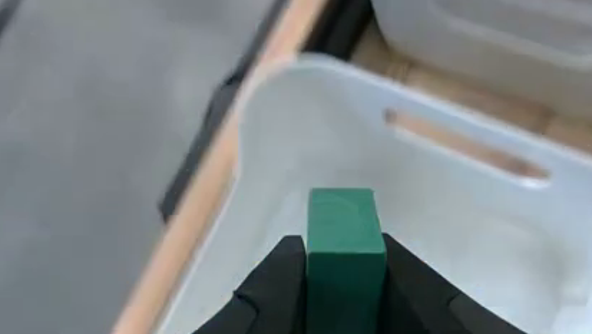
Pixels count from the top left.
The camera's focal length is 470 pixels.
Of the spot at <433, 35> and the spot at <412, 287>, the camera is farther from the spot at <433, 35>.
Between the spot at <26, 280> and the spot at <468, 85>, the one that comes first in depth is the spot at <468, 85>.
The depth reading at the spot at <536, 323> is 0.182 m.
